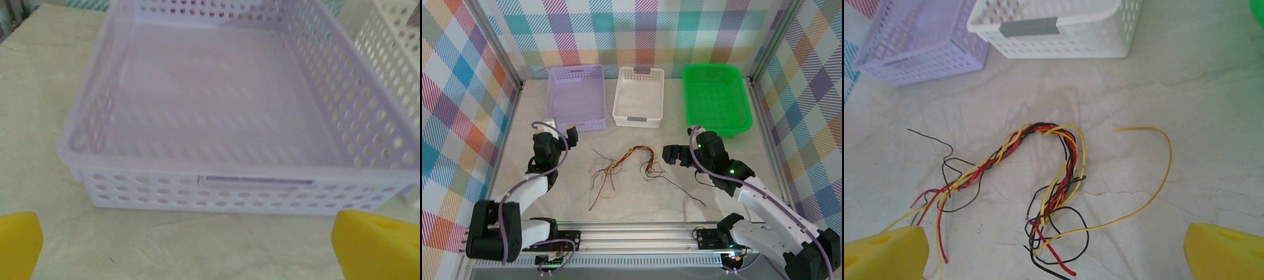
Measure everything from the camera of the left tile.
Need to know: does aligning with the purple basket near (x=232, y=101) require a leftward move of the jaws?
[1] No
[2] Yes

[1] No

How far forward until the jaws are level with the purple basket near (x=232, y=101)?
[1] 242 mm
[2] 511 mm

[1] 242 mm

